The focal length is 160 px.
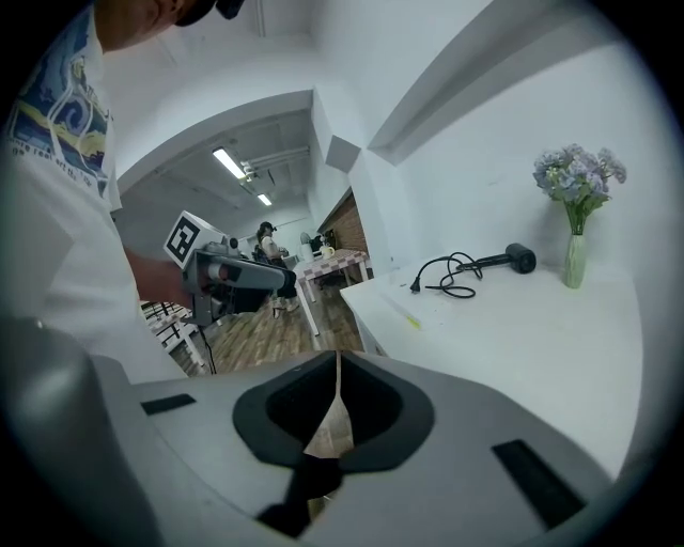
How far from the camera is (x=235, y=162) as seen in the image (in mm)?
2521

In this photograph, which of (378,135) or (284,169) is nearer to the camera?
(378,135)

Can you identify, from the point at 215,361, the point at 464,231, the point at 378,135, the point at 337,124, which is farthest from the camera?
the point at 215,361

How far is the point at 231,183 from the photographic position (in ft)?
11.94

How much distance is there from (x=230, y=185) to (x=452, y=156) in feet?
17.09

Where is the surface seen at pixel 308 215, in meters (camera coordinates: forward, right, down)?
(5.281, -1.160, -1.918)

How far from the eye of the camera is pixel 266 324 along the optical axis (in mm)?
2515

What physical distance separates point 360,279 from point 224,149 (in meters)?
3.32

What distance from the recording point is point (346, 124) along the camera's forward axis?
2.863 ft

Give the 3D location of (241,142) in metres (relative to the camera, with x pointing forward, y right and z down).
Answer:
(2.232, -1.884, -2.398)

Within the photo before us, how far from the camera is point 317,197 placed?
3.67 meters

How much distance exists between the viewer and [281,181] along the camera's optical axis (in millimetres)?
4532

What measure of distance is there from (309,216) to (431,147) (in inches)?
199.82

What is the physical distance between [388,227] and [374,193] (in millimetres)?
238

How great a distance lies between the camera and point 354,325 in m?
1.83

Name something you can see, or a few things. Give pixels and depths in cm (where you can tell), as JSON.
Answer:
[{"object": "flowers", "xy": [578, 175]}, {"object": "hair dryer", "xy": [512, 258]}, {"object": "plug", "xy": [415, 286], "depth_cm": 40.8}]

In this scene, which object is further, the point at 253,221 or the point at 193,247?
the point at 253,221

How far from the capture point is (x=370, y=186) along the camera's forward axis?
101.9cm
